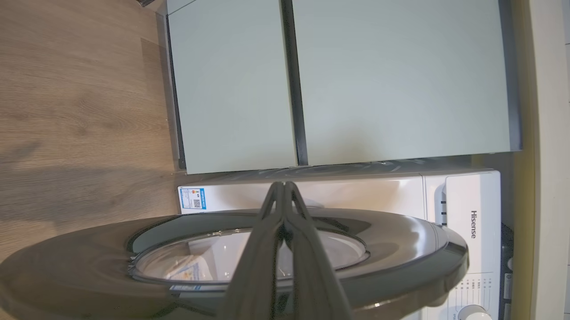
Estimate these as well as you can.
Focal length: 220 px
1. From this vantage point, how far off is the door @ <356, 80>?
443 mm
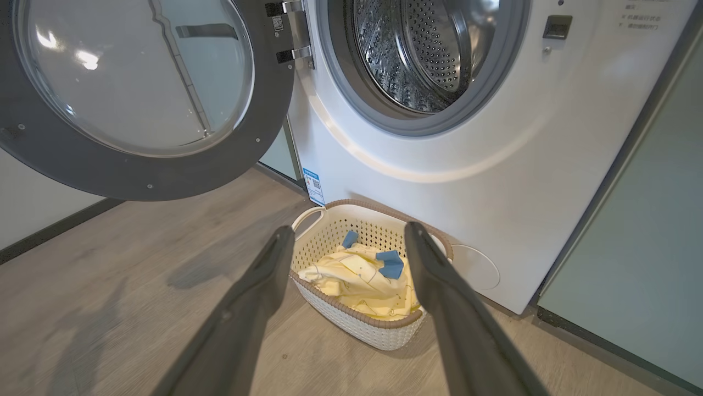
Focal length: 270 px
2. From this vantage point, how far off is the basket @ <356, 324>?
414 mm
